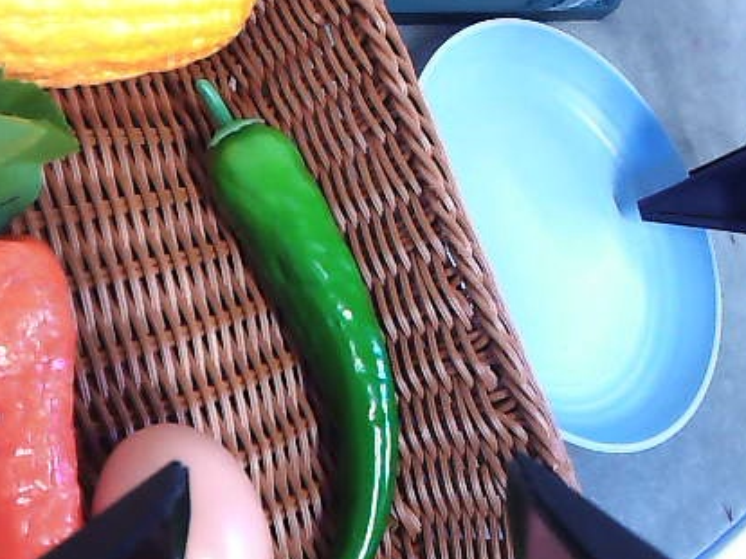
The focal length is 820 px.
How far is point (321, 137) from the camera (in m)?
0.292
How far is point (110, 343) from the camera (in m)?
0.247
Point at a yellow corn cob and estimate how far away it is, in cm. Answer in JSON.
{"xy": [62, 2], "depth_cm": 22.1}
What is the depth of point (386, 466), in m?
0.266
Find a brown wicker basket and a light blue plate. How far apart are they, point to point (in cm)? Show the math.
Brown wicker basket: pixel (182, 345), depth ≈ 26.0 cm
Light blue plate: pixel (555, 143), depth ≈ 42.2 cm
Difference across the image ≈ 18.2 cm
Depth difference = 42.2 - 26.0 = 16.2 cm
Total distance = sqrt(difference across the image^2 + depth difference^2) = sqrt(18.2^2 + 16.2^2) = 24.4 cm
